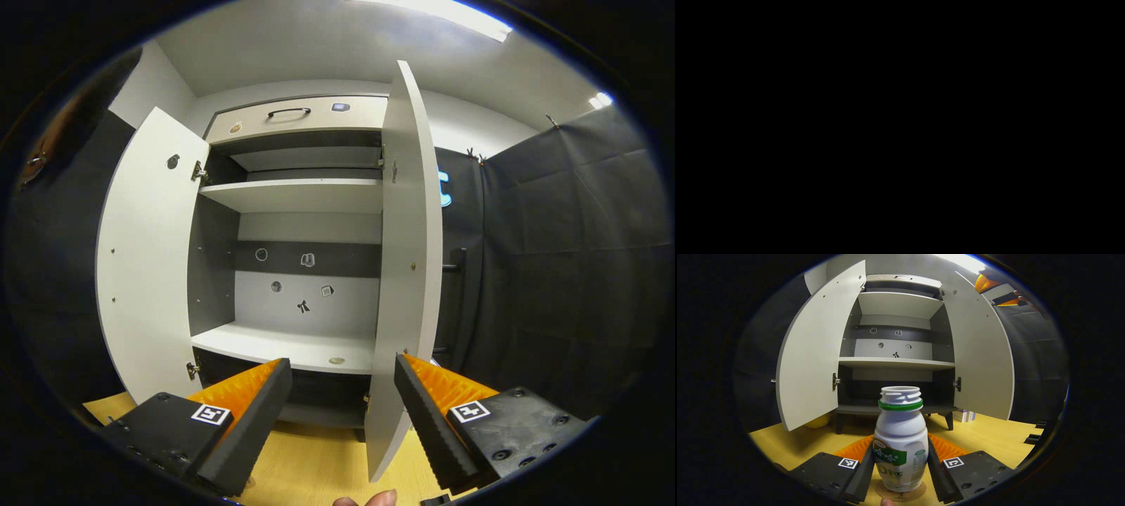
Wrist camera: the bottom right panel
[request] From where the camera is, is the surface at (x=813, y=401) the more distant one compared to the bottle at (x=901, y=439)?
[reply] yes
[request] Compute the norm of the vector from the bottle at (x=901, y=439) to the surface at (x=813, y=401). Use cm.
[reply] 25.9
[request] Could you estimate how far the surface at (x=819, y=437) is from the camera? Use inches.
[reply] 12.2
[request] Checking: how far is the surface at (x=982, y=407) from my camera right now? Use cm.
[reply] 27.8
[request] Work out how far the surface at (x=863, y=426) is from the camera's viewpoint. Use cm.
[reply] 49.9
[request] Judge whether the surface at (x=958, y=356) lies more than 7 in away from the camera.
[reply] yes
